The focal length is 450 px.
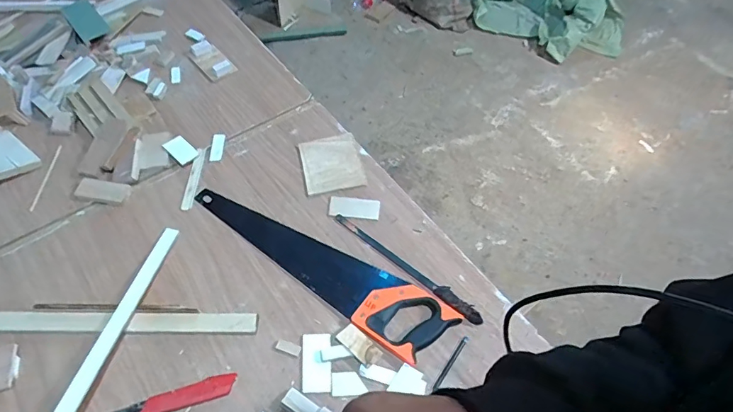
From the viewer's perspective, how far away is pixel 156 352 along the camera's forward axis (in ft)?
2.32

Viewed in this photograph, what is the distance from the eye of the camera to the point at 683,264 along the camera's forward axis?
1657mm

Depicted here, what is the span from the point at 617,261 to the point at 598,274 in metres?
0.09

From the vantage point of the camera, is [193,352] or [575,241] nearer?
[193,352]

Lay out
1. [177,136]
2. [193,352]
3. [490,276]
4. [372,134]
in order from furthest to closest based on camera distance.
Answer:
[372,134], [490,276], [177,136], [193,352]

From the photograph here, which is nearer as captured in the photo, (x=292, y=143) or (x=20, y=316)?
(x=20, y=316)

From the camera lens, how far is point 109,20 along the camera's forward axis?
3.808 feet

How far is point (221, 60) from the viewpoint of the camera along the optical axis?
1.09 meters

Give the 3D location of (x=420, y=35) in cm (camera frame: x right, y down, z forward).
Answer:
(29.3, -93.6, 247.1)

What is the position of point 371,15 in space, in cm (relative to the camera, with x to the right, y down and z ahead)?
(2.7, -109.9, 261.1)

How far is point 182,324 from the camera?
717 millimetres

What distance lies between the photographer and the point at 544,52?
2257mm

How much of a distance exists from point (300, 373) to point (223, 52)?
0.81m

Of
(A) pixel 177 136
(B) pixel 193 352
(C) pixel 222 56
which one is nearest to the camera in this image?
(B) pixel 193 352

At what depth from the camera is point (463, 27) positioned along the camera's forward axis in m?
2.46

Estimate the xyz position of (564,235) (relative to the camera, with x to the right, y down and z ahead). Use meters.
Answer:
(0.751, 0.112, 1.714)

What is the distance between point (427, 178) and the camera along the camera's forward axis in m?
1.84

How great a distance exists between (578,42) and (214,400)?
2325 millimetres

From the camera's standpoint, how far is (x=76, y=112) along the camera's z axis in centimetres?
96.8

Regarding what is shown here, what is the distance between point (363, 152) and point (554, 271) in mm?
1015

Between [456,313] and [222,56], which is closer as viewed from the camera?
[456,313]

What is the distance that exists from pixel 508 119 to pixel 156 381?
1.75m

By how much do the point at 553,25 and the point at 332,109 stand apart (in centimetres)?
122.5
